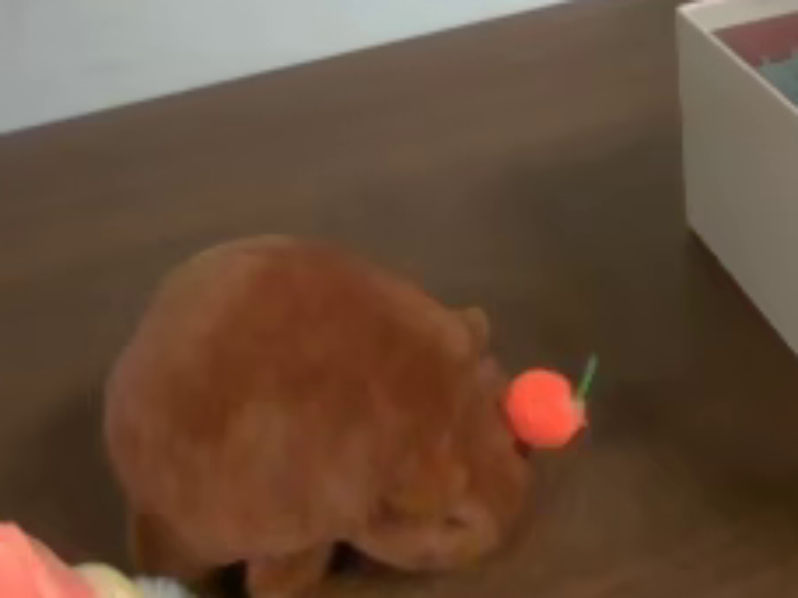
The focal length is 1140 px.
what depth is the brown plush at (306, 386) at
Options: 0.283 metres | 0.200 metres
0.283 metres

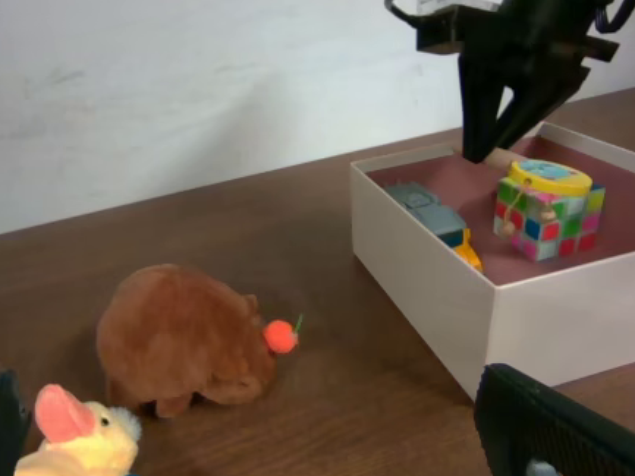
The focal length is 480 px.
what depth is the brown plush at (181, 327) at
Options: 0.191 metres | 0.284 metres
0.284 metres

